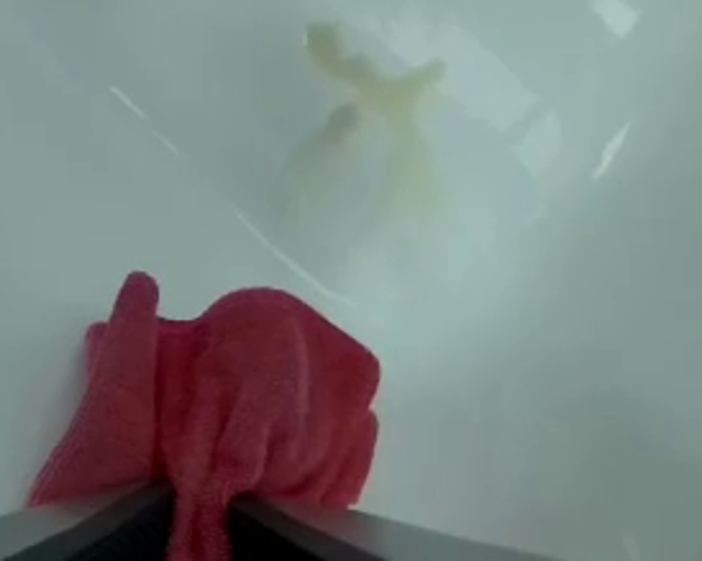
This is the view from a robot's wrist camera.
Less than 30 centimetres between the lens and the point at x=247, y=400? (yes/no)
Yes.

What distance separates the point at x=236, y=516 from the camera?
8.6 centimetres.

distance from camera to the point at x=175, y=429?
9.4 centimetres.

Measure how far the point at x=175, y=429 and the point at x=236, y=516 are from each other.
2.9 centimetres.

Find the distance between the point at x=277, y=464 and the camera.
10.3 centimetres.

Distance of the point at x=78, y=444 from the lens?
8.6 centimetres.

Estimate how far from the lens the point at x=178, y=523 is.
8.4 centimetres.

Roughly how far is the point at x=90, y=429 from the point at x=78, y=444 in the actual scene?
0.7 centimetres.

